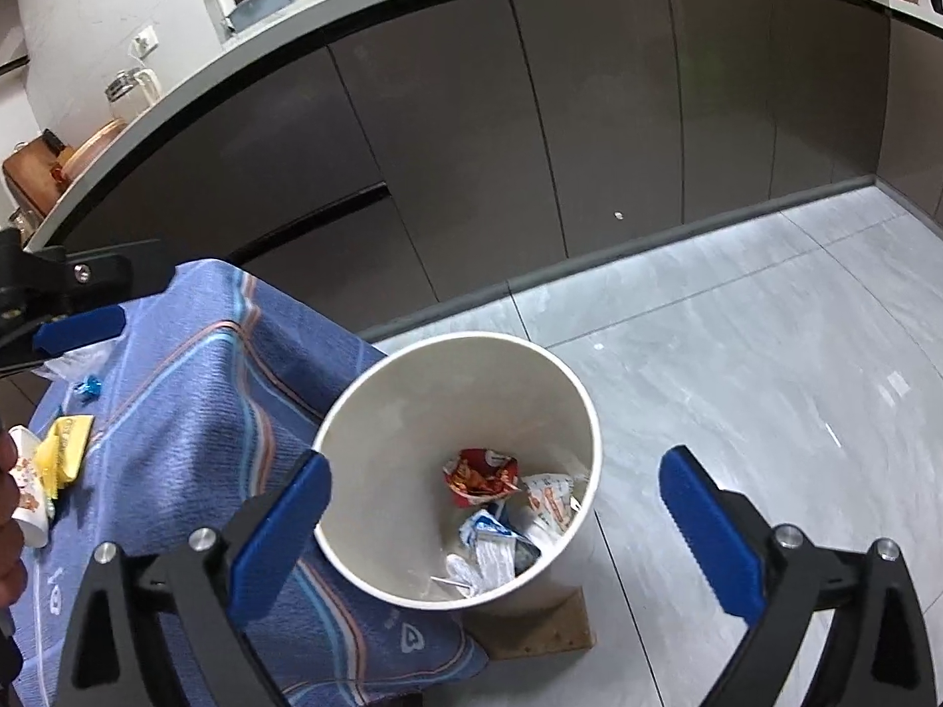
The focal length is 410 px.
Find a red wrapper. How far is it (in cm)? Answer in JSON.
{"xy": [481, 476], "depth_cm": 40.0}
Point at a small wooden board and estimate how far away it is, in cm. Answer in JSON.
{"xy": [535, 624], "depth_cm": 34.7}
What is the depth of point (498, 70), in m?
0.65
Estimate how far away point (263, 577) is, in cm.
6.3
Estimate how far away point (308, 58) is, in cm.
54.8
